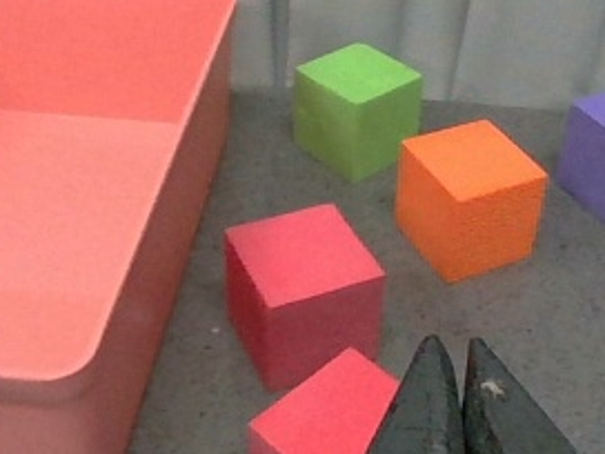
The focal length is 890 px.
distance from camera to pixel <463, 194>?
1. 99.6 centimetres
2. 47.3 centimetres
2
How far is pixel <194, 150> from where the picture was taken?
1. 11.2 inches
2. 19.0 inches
2
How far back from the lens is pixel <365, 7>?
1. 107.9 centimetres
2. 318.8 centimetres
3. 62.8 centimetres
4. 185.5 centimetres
3
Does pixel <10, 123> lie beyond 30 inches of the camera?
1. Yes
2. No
2
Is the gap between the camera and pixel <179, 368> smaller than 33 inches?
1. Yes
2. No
1
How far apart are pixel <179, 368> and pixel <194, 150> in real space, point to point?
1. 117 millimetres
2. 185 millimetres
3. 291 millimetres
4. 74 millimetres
1
